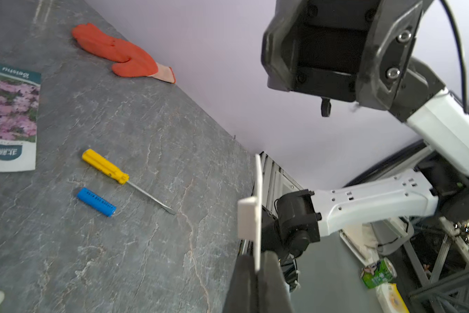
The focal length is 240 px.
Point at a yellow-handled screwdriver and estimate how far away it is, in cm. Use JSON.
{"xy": [93, 158], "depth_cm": 33.8}
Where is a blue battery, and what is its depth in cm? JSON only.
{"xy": [86, 196], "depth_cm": 30.5}
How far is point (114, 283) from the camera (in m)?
0.279
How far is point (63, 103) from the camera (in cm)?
37.5
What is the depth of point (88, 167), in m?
0.342
